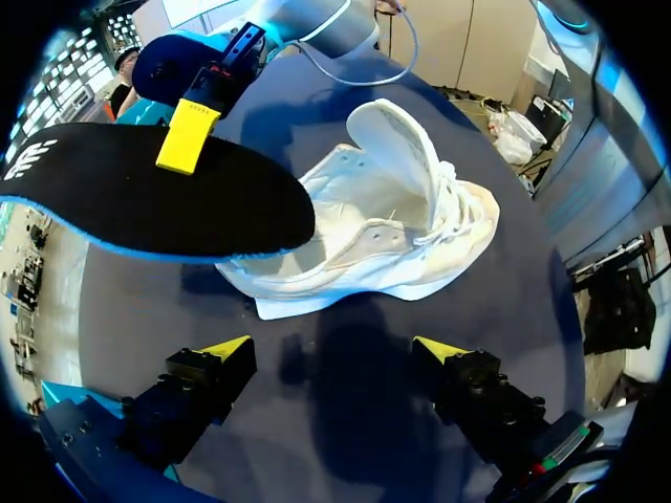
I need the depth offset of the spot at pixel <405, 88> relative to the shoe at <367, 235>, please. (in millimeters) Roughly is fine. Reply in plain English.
It's 272 mm deeper.
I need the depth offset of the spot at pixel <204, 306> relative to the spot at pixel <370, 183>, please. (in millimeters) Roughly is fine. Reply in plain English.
It's 48 mm deeper.
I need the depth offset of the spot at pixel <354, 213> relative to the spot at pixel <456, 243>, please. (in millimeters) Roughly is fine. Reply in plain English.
It's 35 mm deeper.
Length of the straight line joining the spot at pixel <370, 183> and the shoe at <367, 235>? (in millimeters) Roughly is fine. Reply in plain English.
Looks like 72 mm.
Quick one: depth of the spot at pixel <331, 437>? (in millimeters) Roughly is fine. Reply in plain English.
That's 165 mm.
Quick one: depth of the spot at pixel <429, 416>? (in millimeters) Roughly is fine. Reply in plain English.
About 165 mm.
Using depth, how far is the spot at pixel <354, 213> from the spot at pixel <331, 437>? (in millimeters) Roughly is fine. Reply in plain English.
I get 225 mm.
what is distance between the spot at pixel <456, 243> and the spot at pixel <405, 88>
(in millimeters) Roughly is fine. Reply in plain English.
Roughly 456 mm.
